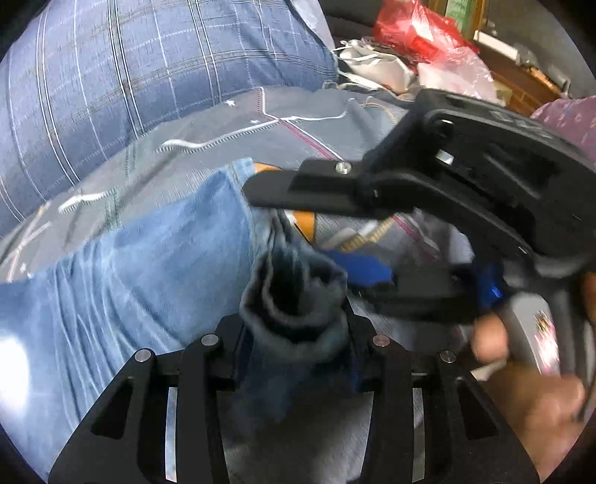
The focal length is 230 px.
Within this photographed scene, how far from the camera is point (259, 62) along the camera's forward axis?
1.157 ft

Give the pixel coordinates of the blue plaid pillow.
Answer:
(149, 75)

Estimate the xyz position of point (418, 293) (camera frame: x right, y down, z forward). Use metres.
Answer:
(0.057, 0.023, 0.094)

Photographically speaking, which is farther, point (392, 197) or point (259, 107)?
point (259, 107)

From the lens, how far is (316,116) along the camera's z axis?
0.32m

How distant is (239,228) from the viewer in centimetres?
13.9

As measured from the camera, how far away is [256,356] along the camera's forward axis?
0.372 ft

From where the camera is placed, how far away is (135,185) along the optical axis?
18.4 cm

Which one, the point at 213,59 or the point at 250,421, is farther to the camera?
the point at 213,59

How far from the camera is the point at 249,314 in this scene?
9.3cm

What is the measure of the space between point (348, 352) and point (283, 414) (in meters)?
0.06

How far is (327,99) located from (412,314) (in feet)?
1.37

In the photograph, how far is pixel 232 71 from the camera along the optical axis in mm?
334

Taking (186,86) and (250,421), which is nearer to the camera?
(250,421)

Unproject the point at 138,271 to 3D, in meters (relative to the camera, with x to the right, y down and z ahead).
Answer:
(-0.110, 0.020, 0.133)

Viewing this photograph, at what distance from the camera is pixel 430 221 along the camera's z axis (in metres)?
0.19

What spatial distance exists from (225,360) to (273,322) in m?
0.03

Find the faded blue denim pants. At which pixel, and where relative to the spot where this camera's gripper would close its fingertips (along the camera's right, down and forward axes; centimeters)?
(149,268), offset (-10.0, -1.8, 0.5)

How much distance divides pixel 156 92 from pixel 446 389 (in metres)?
0.47
